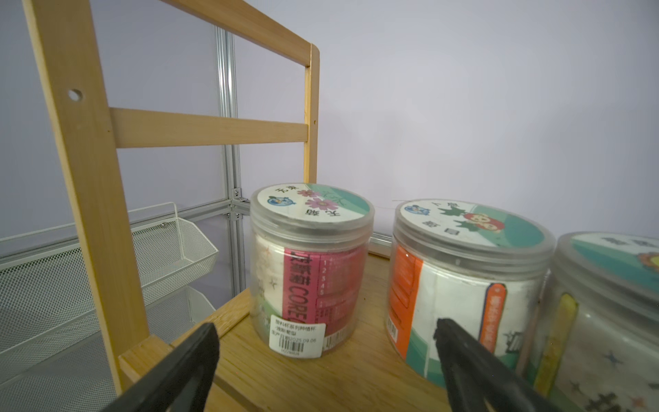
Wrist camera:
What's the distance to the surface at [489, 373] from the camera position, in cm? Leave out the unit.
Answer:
6.6
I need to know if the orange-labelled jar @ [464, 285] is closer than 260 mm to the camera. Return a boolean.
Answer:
True
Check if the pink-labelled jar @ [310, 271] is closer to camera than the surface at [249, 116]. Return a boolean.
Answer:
True
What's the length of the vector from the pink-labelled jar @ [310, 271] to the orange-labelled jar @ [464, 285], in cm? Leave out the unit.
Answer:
7.8
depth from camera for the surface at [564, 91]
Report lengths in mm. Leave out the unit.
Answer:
308
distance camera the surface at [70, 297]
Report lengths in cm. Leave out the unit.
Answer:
39.3
